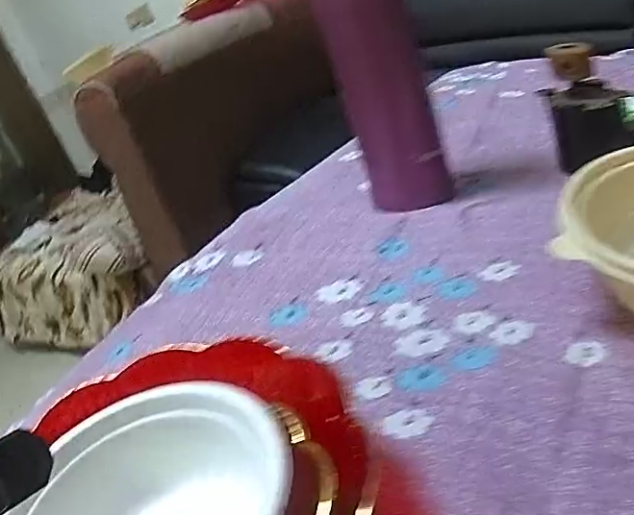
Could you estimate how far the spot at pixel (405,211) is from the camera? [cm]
I'd estimate 43.1 cm.
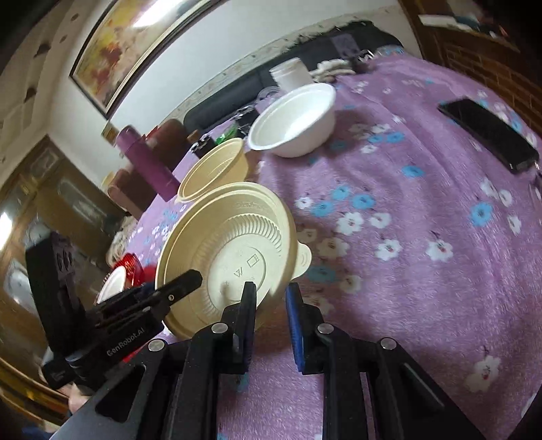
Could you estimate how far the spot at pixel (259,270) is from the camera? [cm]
I'd estimate 17.3 cm.
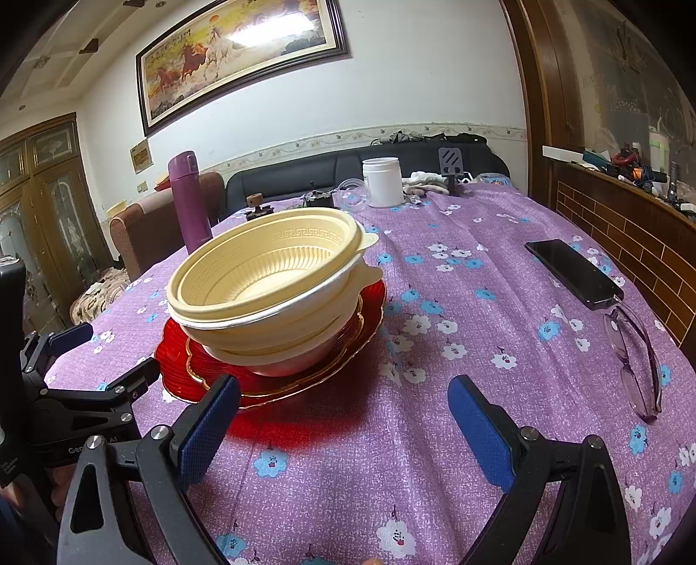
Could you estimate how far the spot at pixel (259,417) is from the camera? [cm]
I'd estimate 17.8 cm.
